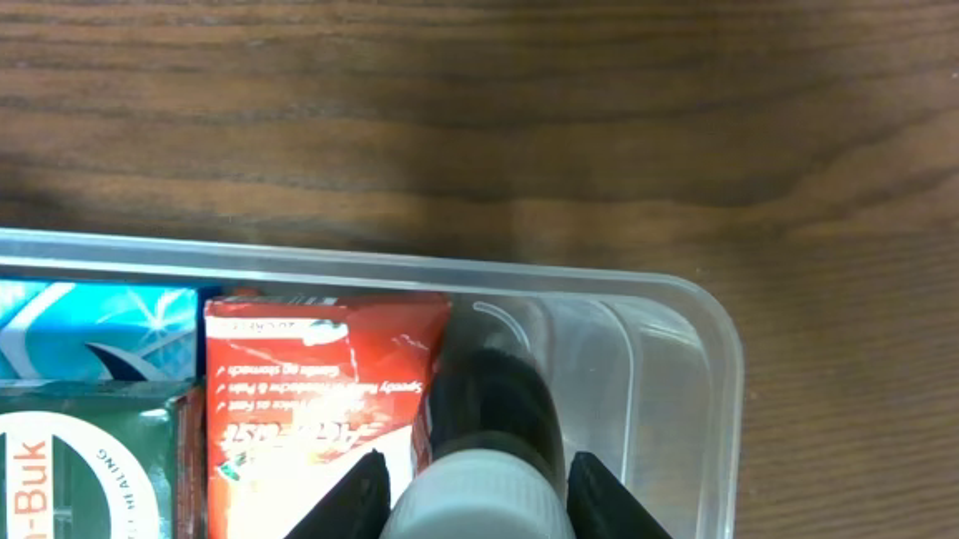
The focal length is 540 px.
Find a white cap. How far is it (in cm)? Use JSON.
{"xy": [477, 538], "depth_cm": 7.2}
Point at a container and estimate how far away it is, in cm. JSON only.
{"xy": [625, 333], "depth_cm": 20.7}
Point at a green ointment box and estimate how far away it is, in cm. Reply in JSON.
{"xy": [78, 491], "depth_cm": 12.5}
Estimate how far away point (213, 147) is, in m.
0.181
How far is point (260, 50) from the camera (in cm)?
18.1
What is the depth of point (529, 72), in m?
0.194
